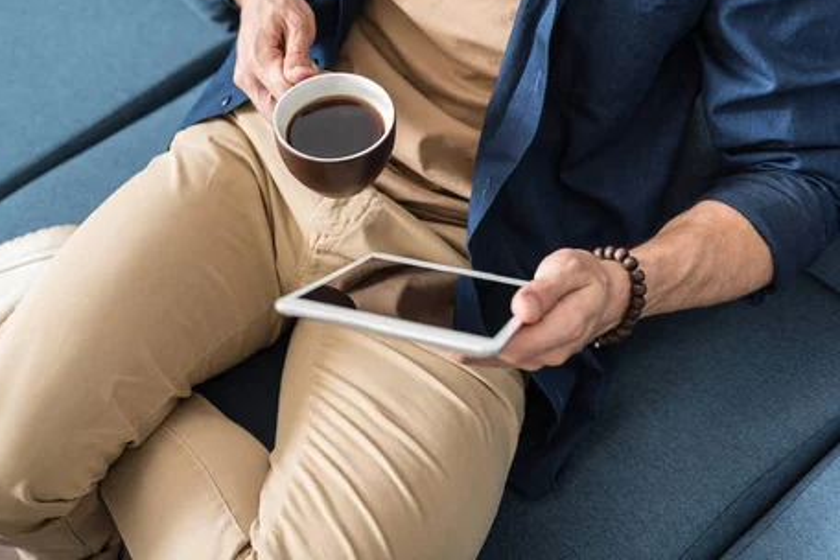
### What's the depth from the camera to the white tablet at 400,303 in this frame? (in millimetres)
1087 millimetres

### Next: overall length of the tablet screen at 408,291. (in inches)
5.9 inches

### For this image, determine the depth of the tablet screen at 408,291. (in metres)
1.099 metres

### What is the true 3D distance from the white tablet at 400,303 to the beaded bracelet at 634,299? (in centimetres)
16.4 centimetres

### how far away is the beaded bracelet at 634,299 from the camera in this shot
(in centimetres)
105.5 centimetres

